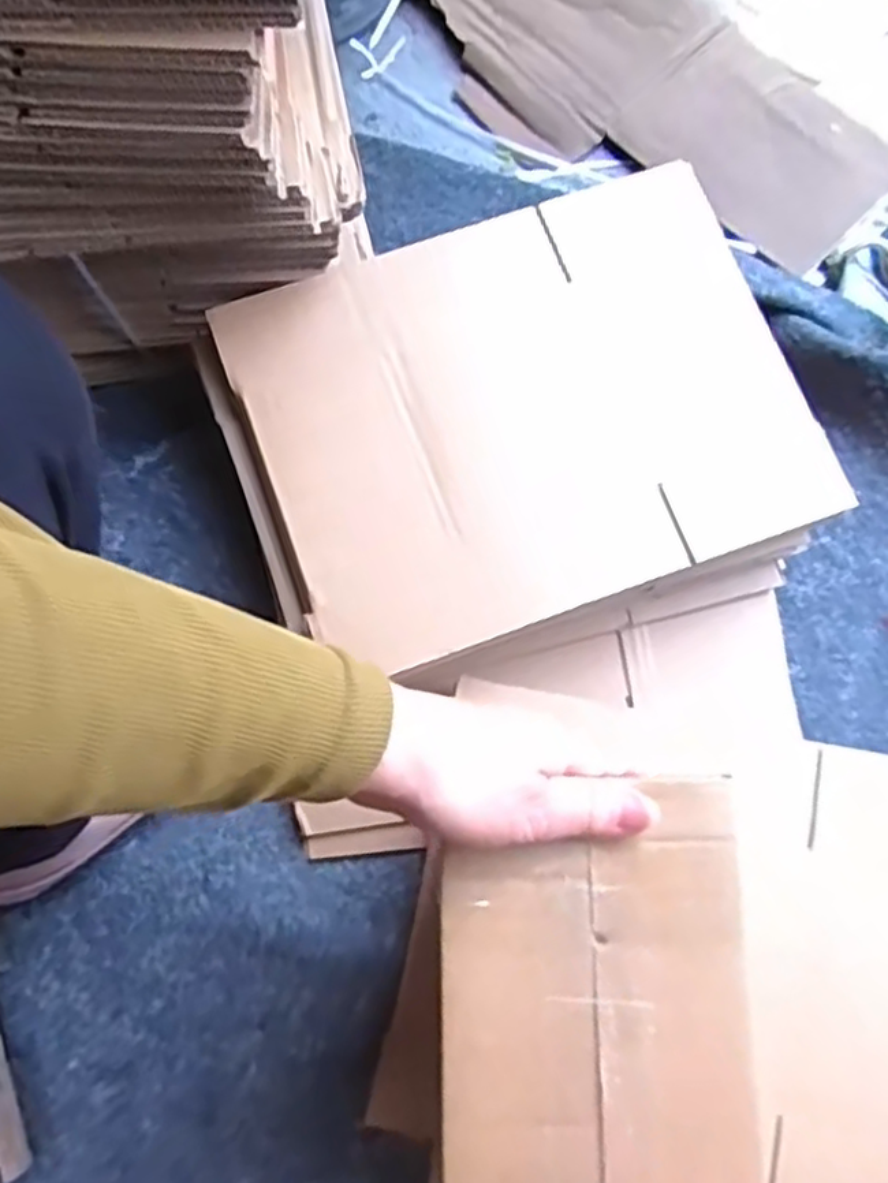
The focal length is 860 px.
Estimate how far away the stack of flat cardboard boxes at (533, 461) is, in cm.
63.9
